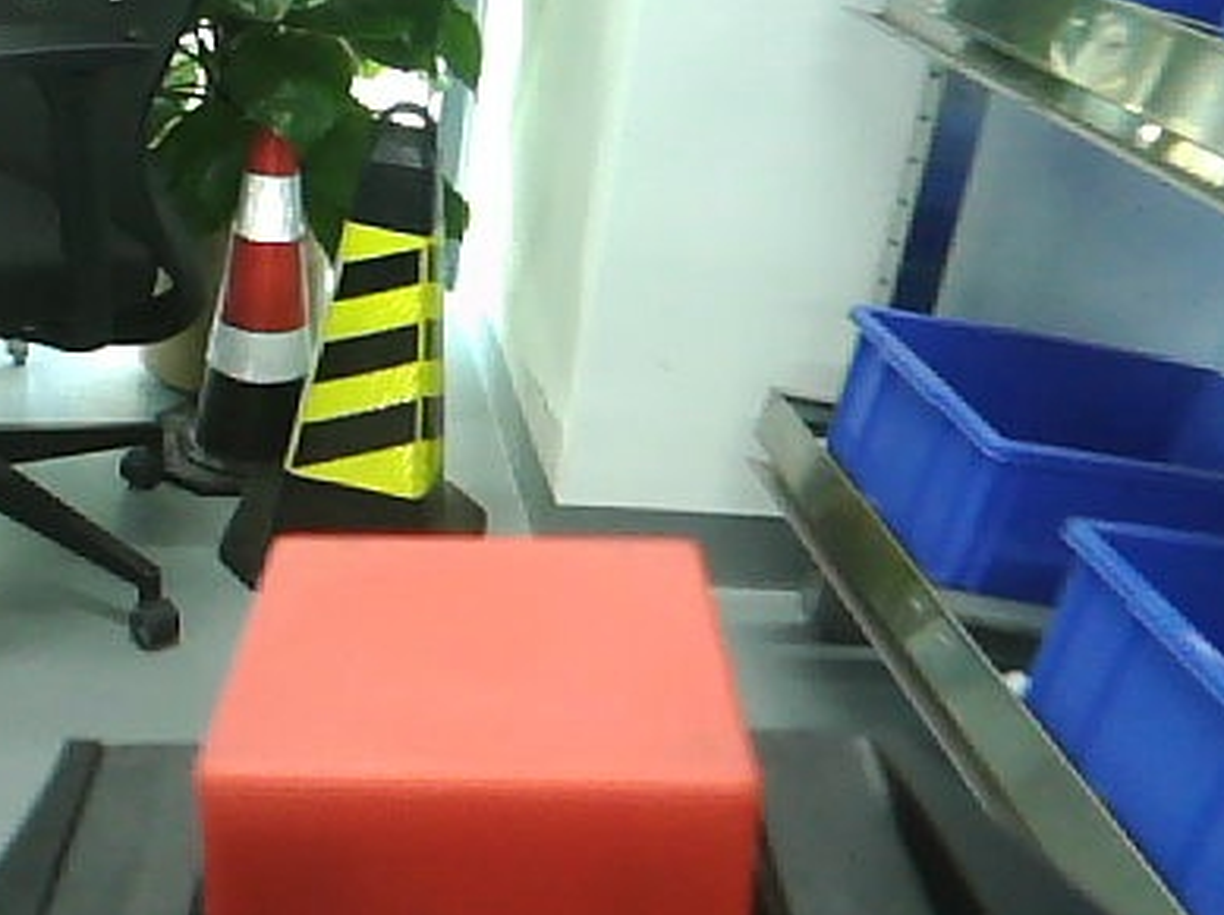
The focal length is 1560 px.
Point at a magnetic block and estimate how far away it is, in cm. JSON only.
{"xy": [479, 790], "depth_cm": 8.4}
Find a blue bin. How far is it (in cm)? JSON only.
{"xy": [1222, 768], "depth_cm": 108.0}
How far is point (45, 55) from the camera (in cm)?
143.9
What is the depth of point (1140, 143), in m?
1.160
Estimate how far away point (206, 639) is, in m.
1.844
